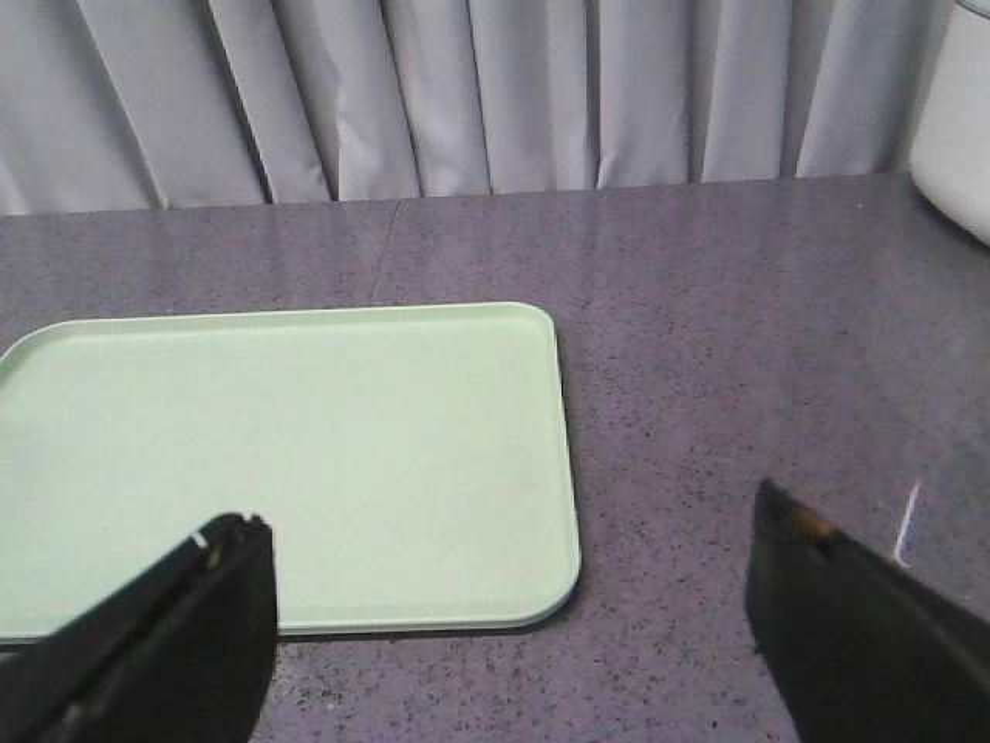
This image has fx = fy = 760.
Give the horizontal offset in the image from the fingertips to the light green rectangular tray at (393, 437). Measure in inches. left by 2.4in
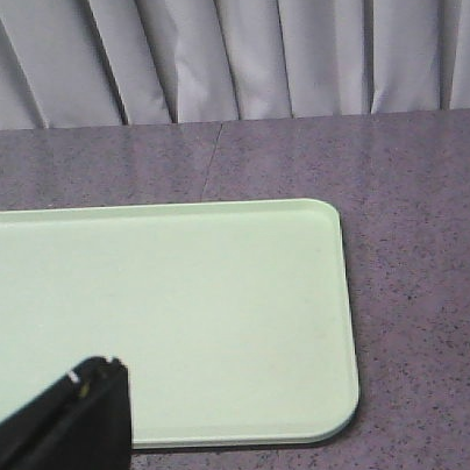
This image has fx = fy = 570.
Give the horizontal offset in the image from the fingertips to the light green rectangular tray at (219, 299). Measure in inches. left by 2.4in
